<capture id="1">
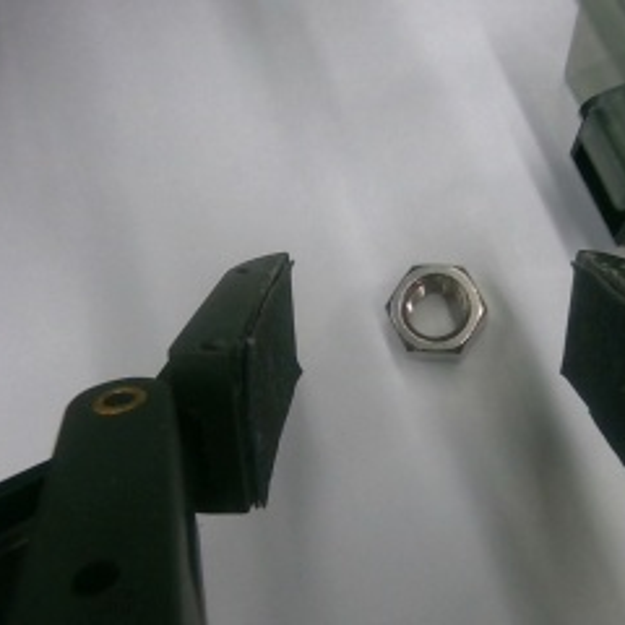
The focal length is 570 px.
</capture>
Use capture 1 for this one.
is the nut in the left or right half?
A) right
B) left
A
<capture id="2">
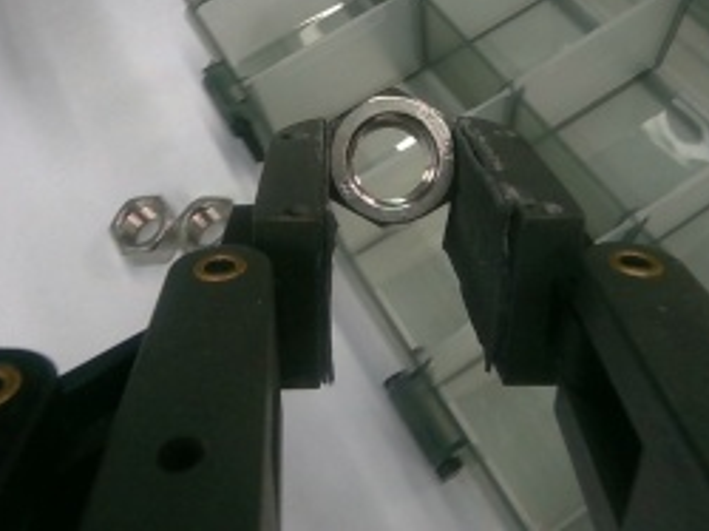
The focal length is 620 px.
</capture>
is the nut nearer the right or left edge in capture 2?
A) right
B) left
B
